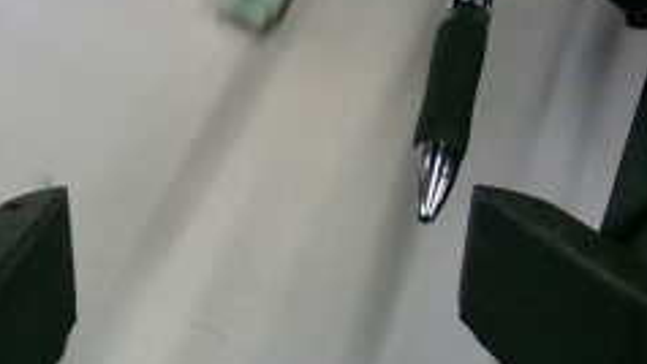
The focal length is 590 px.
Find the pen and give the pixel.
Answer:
(452, 82)

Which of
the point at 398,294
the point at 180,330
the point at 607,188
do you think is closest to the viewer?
the point at 180,330

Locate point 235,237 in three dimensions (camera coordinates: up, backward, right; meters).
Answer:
(-0.020, -0.205, -0.031)

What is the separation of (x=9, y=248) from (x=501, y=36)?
22.7 centimetres

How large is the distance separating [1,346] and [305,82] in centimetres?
17.5

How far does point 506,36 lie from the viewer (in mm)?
258

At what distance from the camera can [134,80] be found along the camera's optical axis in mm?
209

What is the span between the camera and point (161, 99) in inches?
8.28

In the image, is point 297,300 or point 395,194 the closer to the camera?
point 297,300

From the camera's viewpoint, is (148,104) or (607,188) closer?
(148,104)

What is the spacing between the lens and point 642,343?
74 millimetres

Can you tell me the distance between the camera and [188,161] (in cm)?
20.7

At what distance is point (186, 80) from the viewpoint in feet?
0.704

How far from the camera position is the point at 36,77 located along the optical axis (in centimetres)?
19.9

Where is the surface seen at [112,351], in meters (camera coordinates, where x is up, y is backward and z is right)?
(-0.056, -0.183, -0.068)

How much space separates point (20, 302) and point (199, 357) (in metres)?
0.126

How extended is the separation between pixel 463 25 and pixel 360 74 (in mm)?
71

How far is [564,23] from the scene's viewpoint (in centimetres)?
26.8
